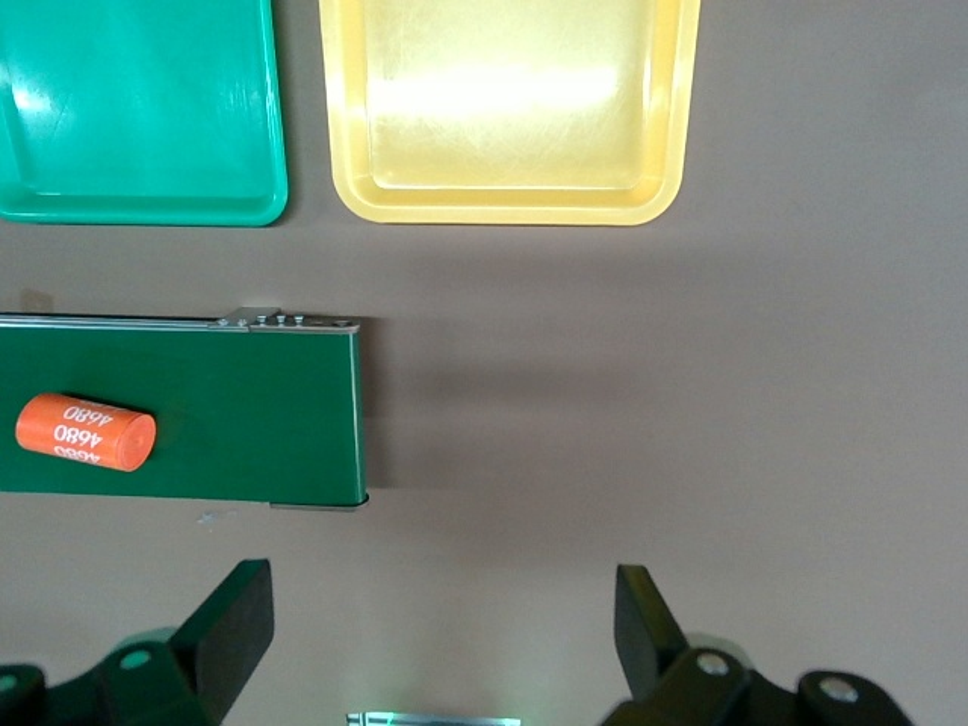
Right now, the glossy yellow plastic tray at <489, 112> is 0.386 m from the gripper tips.
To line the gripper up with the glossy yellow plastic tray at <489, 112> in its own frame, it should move 0.015 m right and 0.221 m up.
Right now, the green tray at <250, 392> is 0.353 m from the gripper tips.
